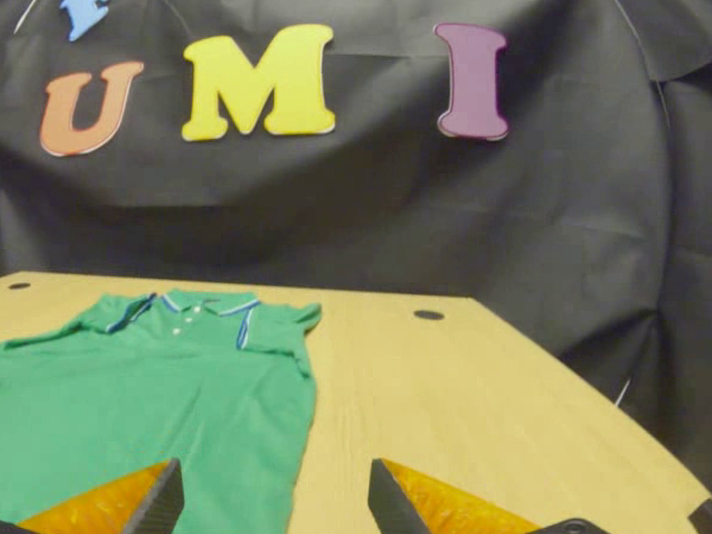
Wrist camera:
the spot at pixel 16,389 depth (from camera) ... 24.7 cm
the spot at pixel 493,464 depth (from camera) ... 25.2 cm
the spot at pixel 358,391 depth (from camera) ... 36.6 cm
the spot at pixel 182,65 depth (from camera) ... 73.0 cm
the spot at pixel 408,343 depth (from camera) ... 50.5 cm
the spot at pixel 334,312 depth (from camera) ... 62.1 cm
